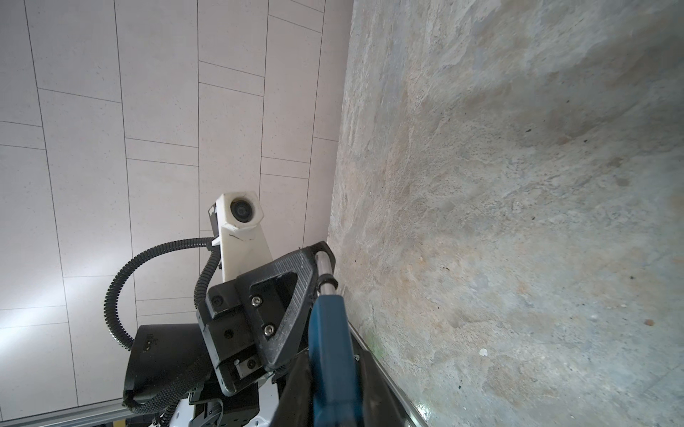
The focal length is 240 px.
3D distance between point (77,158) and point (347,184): 52.3 cm
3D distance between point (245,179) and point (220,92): 17.6 cm
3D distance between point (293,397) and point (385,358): 35.5 cm
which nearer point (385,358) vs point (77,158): point (385,358)
